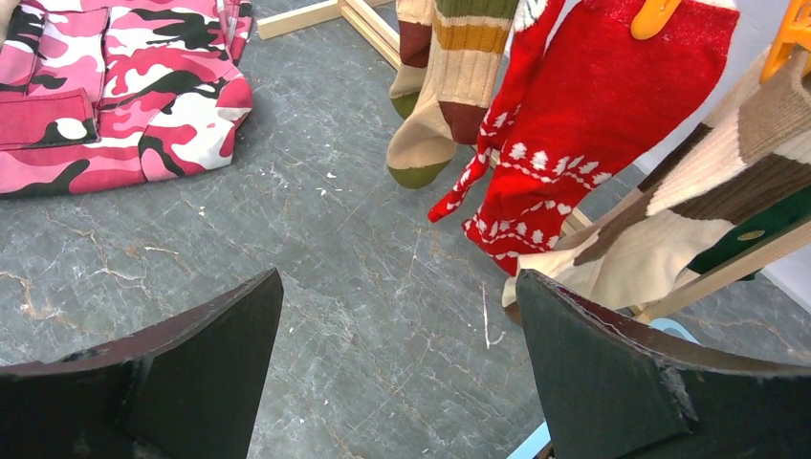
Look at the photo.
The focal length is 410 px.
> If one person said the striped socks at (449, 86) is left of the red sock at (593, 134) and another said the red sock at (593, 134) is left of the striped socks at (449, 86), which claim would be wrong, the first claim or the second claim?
the second claim
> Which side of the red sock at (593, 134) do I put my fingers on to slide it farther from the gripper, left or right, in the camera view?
left
